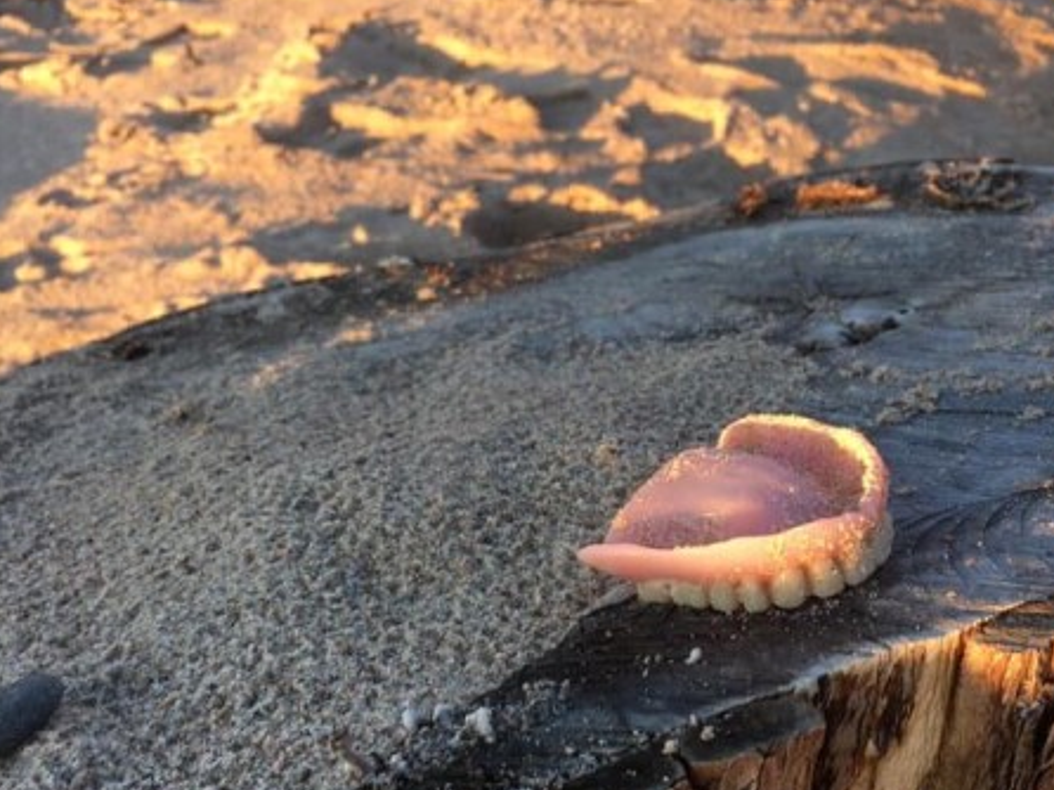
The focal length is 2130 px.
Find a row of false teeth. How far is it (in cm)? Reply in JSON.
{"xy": [776, 587], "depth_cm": 39.2}
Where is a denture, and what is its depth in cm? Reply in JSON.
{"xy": [755, 519], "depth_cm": 40.5}
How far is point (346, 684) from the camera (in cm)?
39.4
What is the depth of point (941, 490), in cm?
43.1
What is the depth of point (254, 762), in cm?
37.8
